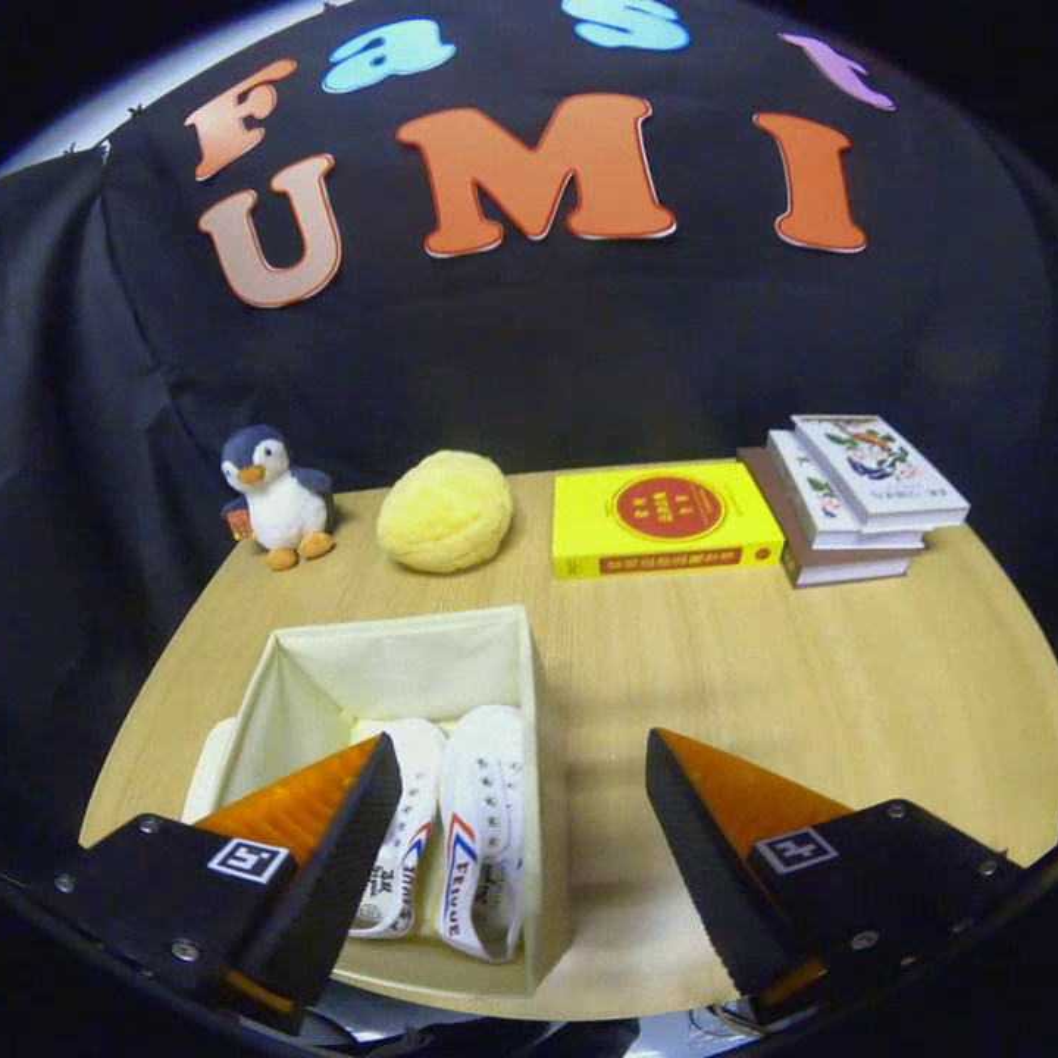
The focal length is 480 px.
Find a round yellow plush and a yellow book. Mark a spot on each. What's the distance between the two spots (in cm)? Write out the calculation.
Round yellow plush: pixel (445, 510), depth ≈ 53.0 cm
Yellow book: pixel (663, 517), depth ≈ 54.8 cm
Offset in the image plane ≈ 25.1 cm
Depth offset = 54.8 − 53.0 = 1.8 cm
Distance = √(offset in the image plane² + depth offset²) = √(25.1² + 1.8²) = 25.2 cm
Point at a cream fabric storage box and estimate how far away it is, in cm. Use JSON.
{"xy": [384, 661], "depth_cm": 32.6}
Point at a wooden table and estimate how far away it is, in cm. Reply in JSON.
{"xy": [810, 689], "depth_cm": 36.3}
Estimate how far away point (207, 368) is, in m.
0.80
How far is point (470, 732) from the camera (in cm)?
31.1
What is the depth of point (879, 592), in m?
0.43
